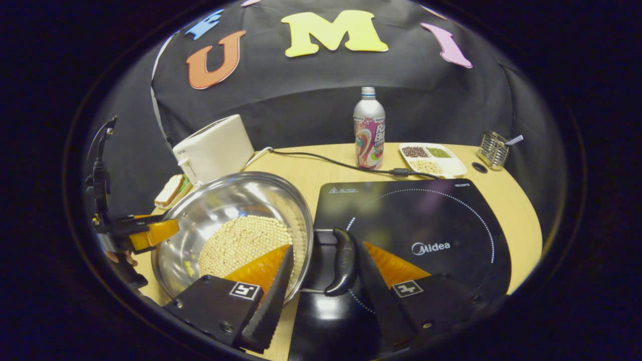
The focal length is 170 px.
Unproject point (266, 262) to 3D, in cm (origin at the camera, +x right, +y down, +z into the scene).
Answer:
(-4.3, 6.9, 10.6)

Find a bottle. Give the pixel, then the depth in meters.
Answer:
(369, 128), 0.288 meters

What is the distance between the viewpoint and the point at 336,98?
1.567ft

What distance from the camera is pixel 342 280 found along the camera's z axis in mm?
111

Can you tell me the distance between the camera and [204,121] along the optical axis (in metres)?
0.496

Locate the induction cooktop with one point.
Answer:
(426,225)

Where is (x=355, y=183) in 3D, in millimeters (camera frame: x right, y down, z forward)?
(52, 0, 246)

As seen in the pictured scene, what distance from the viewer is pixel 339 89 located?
454mm

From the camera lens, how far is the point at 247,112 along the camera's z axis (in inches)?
20.15

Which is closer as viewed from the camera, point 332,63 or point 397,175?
point 397,175

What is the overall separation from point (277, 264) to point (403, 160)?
0.373 m

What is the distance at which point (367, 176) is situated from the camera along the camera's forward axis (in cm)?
33.3

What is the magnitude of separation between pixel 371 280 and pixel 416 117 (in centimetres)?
61.0

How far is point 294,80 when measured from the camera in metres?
0.443

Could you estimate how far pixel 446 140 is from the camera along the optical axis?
505 mm

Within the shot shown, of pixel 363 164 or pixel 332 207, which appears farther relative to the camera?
pixel 363 164

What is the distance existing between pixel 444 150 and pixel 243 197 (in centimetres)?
50.8

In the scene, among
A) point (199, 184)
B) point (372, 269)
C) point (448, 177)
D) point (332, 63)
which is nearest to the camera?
point (372, 269)

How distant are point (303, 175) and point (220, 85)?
0.540 meters
